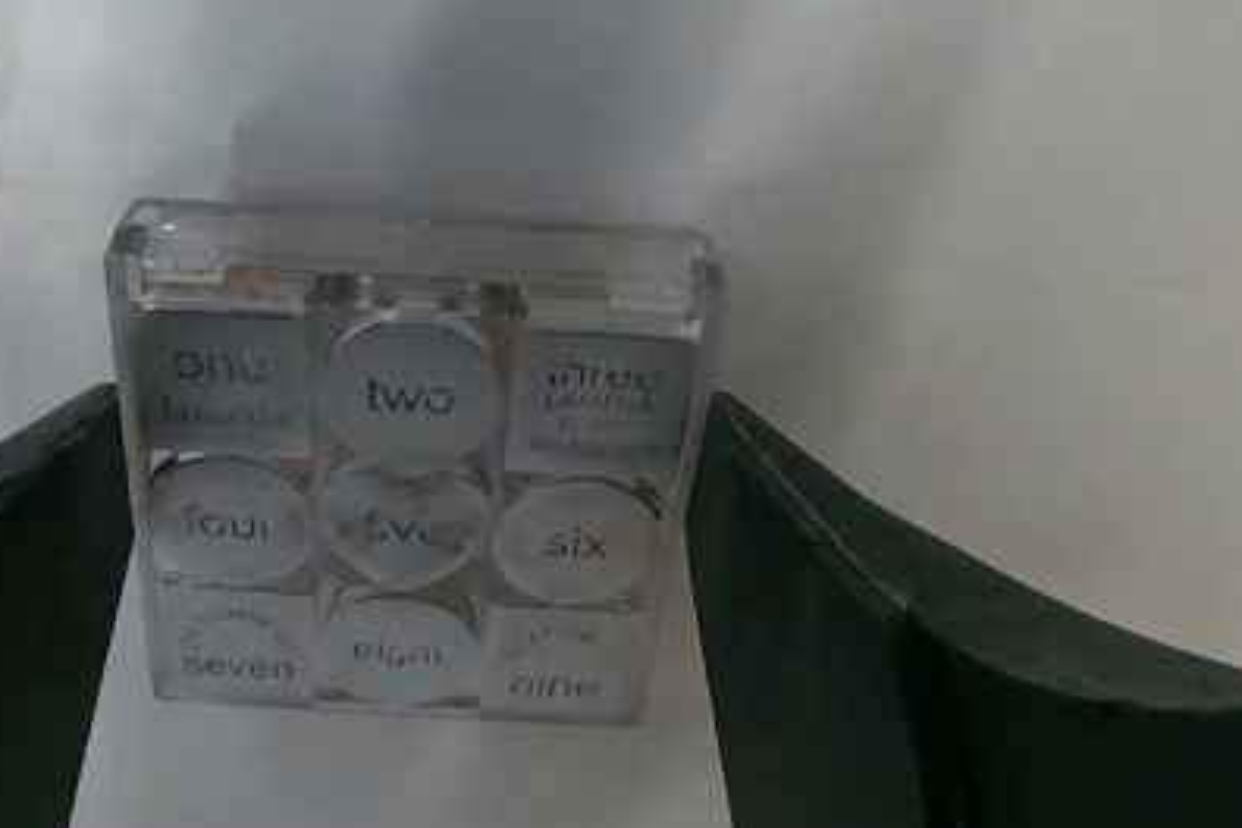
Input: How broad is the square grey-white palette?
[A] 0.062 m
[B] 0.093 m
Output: A
